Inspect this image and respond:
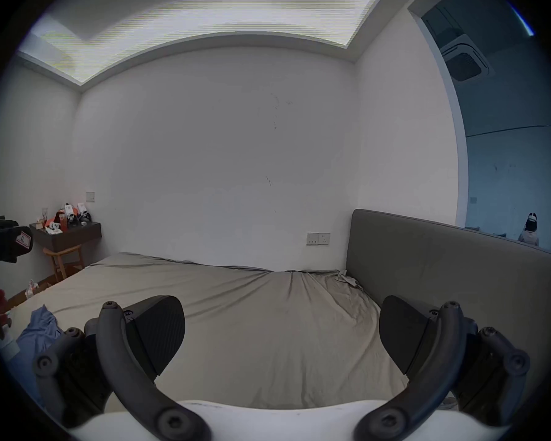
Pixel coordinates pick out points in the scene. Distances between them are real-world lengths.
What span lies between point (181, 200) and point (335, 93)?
1.436m

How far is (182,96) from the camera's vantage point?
1.018m

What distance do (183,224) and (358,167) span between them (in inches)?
54.52

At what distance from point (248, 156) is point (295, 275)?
35.05 inches

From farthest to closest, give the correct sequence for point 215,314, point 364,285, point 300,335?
point 364,285 > point 215,314 > point 300,335

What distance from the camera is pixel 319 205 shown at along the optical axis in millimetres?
1224

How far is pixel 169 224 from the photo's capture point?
1.173 meters

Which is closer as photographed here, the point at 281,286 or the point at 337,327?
the point at 337,327

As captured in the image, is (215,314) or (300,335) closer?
(300,335)

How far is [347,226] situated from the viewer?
126.1 cm

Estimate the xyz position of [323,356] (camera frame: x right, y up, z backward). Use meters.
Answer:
(0.169, -0.495, -0.495)

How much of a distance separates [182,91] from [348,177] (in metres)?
1.483

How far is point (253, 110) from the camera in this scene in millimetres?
1085

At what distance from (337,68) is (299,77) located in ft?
1.222

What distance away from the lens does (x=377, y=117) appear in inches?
36.20

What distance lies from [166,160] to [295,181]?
0.973m

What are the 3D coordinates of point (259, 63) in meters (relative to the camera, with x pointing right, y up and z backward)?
(-0.143, 1.235, -1.010)

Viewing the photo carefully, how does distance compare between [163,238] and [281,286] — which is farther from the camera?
[163,238]

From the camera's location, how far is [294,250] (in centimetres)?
126.3

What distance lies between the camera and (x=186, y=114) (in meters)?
1.049

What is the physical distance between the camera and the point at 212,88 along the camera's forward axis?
1.028m

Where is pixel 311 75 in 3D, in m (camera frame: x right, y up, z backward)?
(0.277, 1.149, -1.051)

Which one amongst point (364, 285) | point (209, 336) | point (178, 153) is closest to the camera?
point (209, 336)
